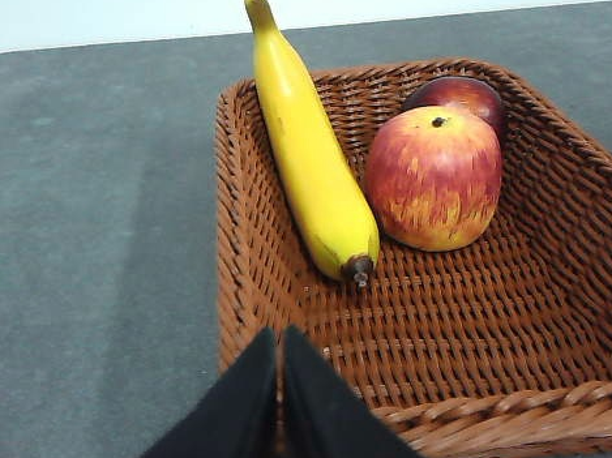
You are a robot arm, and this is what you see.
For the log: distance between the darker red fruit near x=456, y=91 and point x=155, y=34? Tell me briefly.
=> The distance from the darker red fruit near x=456, y=91 to point x=155, y=34 is 451 millimeters.
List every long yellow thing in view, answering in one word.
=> Banana
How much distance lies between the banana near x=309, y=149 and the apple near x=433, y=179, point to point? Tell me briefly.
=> The distance of the banana near x=309, y=149 from the apple near x=433, y=179 is about 72 millimeters.
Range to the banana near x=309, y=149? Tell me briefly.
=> The distance from the camera to the banana near x=309, y=149 is 325 millimeters.
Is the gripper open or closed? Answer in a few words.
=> It looks closed.
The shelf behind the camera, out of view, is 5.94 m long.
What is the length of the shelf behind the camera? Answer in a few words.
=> 5.94 m
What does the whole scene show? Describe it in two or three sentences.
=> A brown woven basket sits on a dark grey surface. Inside it are a yellow banana, a red and yellow apple, and a darker red round fruit behind the apple. The dark, blurry tips of a gripper show at the bottom edge.
